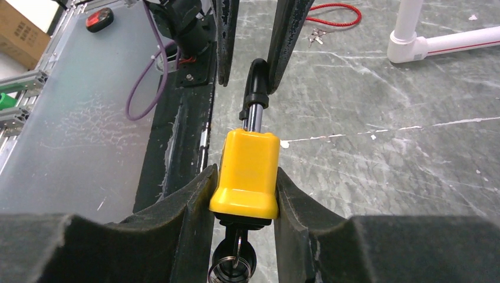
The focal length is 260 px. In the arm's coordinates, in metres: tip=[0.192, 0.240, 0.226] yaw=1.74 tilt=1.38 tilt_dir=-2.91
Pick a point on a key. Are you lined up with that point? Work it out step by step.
Key: pixel (236, 256)
Going straight down, the gripper lands at: (297, 232)
Error right in the picture ≈ 0.004 m
Error up in the picture ≈ -0.046 m
Picture right, in the arm's axes = (cos(yaw), sin(yaw)) = (cos(1.74), sin(1.74)) = (-0.168, 0.986)
Picture up, in the arm's axes = (-sin(yaw), cos(yaw)) = (-0.986, -0.168)
Move = error right · picture right + error up · picture up = 0.004 · (-0.168, 0.986) + (-0.046) · (-0.986, -0.168) = (0.045, 0.012) m
Goal = tip + move = (0.192, 0.240) + (0.045, 0.012) = (0.237, 0.252) m
Length of the move = √(0.045² + 0.012²) = 0.047 m
Lined up (within 0.02 m)? 0.047 ≥ 0.02, so no
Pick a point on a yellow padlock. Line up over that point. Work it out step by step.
Yellow padlock: pixel (246, 171)
Going straight down, the gripper lands at: (297, 232)
Error right in the picture ≈ 0.015 m, after correcting for the viewing angle (in raw pixels, the point is left of the landing spot)
Error up in the picture ≈ -0.018 m, after correcting for the viewing angle (in raw pixels, the point is above the landing spot)
Picture right, in the arm's axes = (cos(yaw), sin(yaw)) = (cos(1.74), sin(1.74)) = (-0.168, 0.986)
Picture up, in the arm's axes = (-sin(yaw), cos(yaw)) = (-0.986, -0.168)
Move = error right · picture right + error up · picture up = 0.015 · (-0.168, 0.986) + (-0.018) · (-0.986, -0.168) = (0.015, 0.018) m
Goal = tip + move = (0.192, 0.240) + (0.015, 0.018) = (0.207, 0.258) m
Length of the move = √(0.015² + 0.018²) = 0.023 m
Lined up before the move (within 0.02 m)? 0.023 ≥ 0.02, so no
